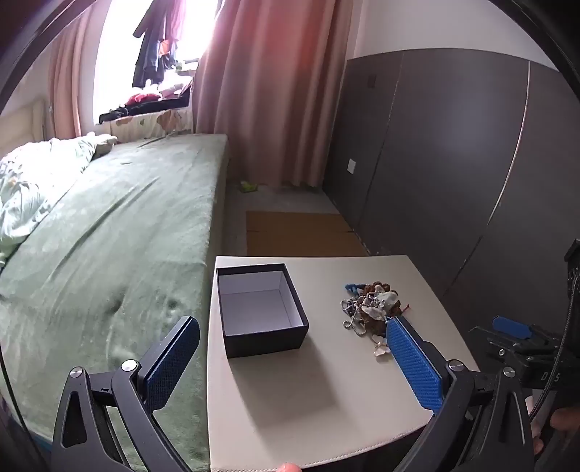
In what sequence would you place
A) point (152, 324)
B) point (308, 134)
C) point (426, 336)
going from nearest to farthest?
point (152, 324), point (426, 336), point (308, 134)

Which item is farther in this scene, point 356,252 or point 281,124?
point 281,124

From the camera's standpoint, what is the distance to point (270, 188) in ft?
5.763

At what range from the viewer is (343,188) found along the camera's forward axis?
1.516 metres

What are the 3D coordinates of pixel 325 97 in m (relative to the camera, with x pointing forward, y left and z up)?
(1.322, -0.243, 1.115)

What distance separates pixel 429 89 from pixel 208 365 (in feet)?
3.833

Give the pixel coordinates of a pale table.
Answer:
(326, 392)

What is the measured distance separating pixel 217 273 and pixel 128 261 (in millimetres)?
224

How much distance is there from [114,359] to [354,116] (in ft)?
5.371

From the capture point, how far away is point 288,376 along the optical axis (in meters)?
0.255

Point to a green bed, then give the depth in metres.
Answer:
(120, 225), 0.441 metres

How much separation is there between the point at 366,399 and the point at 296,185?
168.1 centimetres

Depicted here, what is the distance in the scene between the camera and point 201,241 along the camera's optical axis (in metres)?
0.448

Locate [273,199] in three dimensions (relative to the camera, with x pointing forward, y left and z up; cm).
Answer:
(161.4, 13.4, 38.6)

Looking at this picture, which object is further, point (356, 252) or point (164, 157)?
point (356, 252)

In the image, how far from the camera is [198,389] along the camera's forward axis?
22.0 centimetres

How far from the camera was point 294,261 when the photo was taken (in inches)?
17.05

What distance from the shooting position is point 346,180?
146.5 cm

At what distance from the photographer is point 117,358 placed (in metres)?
0.211

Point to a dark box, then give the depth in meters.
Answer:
(261, 309), 0.329 meters
